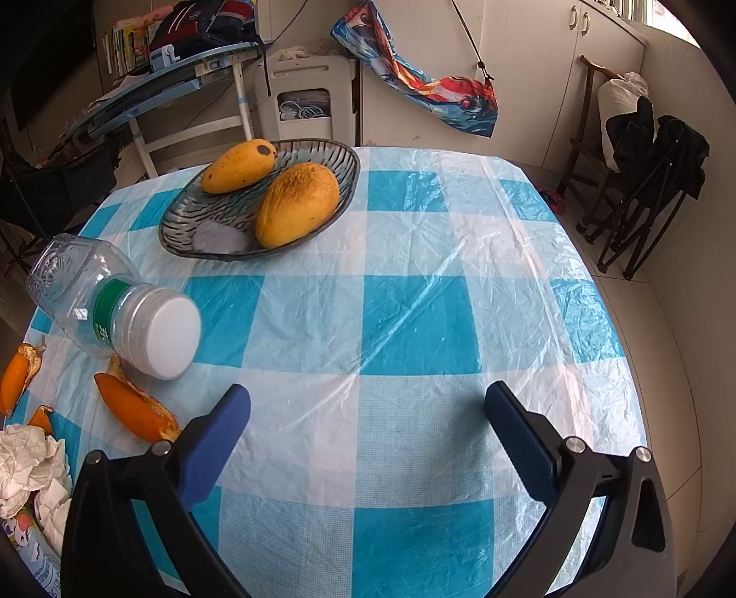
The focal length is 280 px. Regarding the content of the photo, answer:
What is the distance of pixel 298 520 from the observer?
0.266 ft

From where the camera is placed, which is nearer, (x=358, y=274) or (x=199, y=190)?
(x=358, y=274)

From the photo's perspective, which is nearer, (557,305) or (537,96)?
(557,305)

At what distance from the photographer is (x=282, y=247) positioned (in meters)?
0.14

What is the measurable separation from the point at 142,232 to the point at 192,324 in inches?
5.87

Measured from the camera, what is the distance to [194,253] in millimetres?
139

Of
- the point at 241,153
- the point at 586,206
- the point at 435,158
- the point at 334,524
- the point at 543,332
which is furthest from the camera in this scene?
the point at 586,206

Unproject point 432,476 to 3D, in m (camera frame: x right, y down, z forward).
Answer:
(0.024, 0.063, 0.091)

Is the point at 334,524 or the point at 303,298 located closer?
the point at 334,524

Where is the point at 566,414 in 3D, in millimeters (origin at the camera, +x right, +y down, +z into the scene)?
(90, 48, 99)

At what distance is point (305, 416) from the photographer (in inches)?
4.17

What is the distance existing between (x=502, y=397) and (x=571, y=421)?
4.7cm

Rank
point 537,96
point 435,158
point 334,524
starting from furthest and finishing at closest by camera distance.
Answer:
1. point 537,96
2. point 435,158
3. point 334,524

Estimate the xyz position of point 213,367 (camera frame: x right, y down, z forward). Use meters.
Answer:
(-0.073, 0.028, 0.117)

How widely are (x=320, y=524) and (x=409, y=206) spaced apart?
0.602 ft

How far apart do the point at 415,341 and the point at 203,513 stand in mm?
122

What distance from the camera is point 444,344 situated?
123 mm

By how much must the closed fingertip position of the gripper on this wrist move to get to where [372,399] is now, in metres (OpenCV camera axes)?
(0.001, 0.000, -0.019)

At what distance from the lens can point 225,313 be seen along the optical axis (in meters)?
0.13

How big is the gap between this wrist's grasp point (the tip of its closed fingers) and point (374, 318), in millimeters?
32

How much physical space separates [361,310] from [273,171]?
155mm

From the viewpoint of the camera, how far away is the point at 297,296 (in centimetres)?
14.0

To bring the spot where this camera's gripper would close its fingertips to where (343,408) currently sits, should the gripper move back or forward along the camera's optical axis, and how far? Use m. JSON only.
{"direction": "back", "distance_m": 0.021}

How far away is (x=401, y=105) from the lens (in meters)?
0.80

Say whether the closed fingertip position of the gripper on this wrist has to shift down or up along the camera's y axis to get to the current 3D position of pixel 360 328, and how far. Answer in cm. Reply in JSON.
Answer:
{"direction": "up", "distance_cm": 2.7}

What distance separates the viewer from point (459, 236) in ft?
0.53

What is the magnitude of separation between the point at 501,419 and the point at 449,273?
3.23 inches
